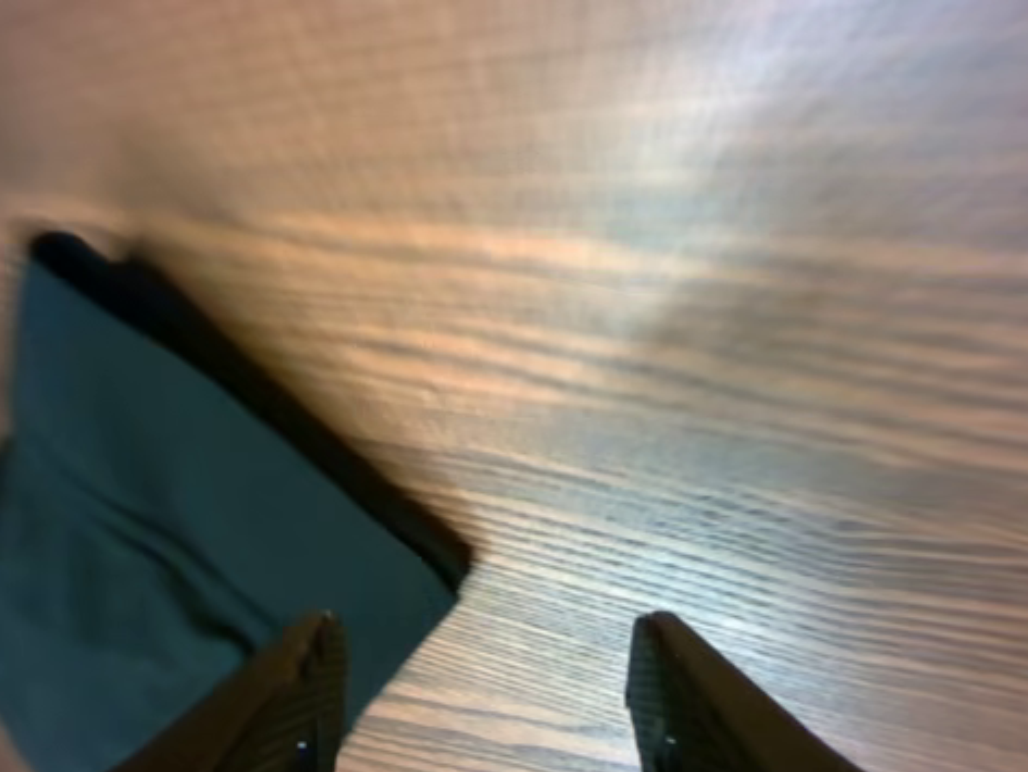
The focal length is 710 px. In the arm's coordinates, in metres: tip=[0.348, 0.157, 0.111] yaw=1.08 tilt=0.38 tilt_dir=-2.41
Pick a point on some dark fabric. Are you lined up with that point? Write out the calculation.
Dark fabric: pixel (159, 536)
Where the gripper would land: (632, 397)
Offset right in the image ≈ -0.185 m
Offset up in the image ≈ -0.081 m
Image right, in the arm's axes = (cos(yaw), sin(yaw)) = (cos(1.08), sin(1.08)) = (0.471, 0.882)
Image up, in the arm's axes = (-sin(yaw), cos(yaw)) = (-0.882, 0.471)
Move = offset right × image right + offset up × image up = -0.185 × (0.471, 0.882) + (-0.081) × (-0.882, 0.471) = (-0.016, -0.201) m
Goal = tip + move = (0.348, 0.157) + (-0.016, -0.201) = (0.332, -0.044) m
Length of the move = √((-0.016)² + (-0.201)²) = 0.202 m
Lined up (within 0.02 m)? 0.202 ≥ 0.02, so no
